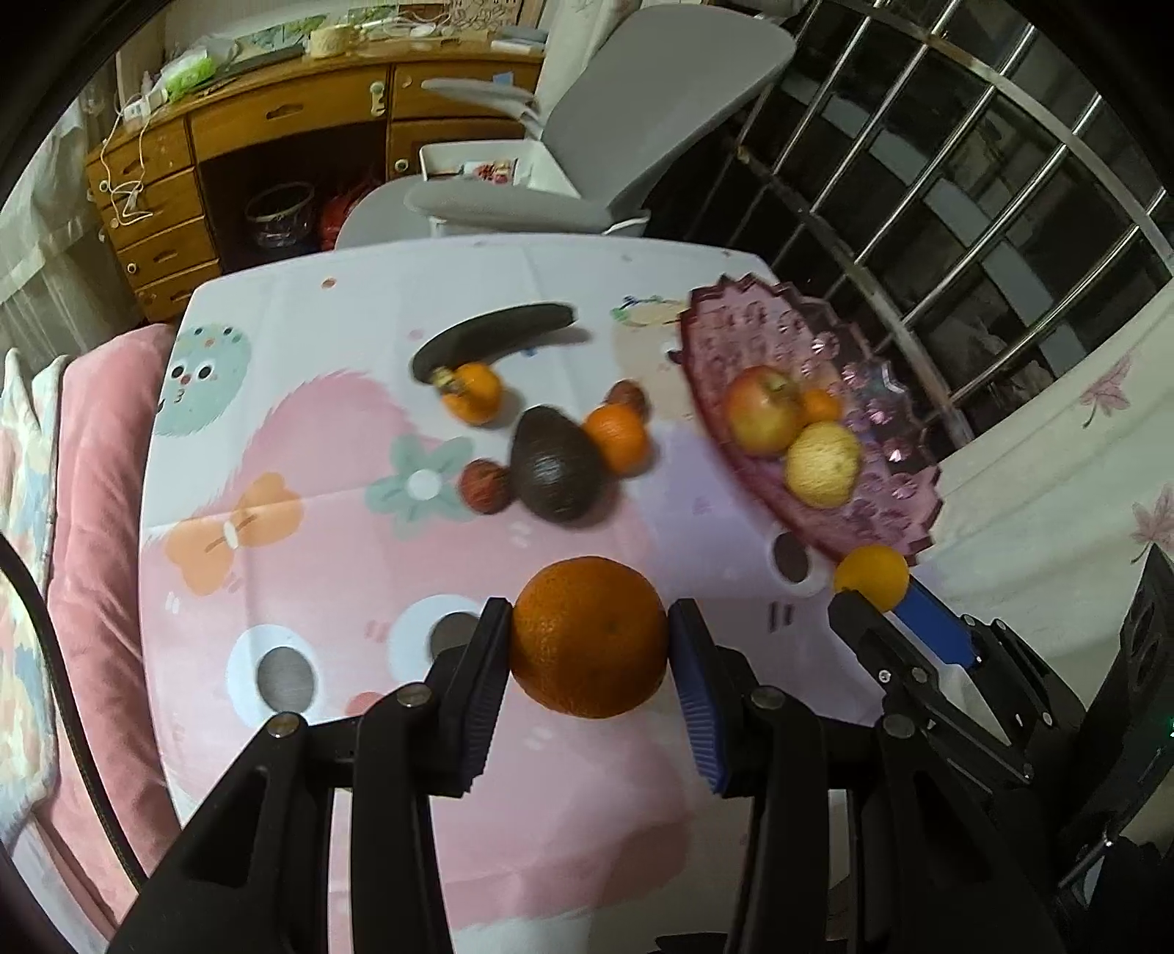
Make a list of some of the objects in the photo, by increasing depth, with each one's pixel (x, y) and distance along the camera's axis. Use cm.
- dark green avocado: [558, 472]; 24.9 cm
- brown lychee: [484, 485]; 26.1 cm
- pale yellow fruit: [822, 464]; 29.7 cm
- red yellow apple: [764, 412]; 30.1 cm
- dark green cucumber: [483, 337]; 30.1 cm
- brown lychee: [628, 392]; 31.4 cm
- pink glass fruit bowl: [728, 326]; 35.4 cm
- white storage box: [535, 168]; 72.9 cm

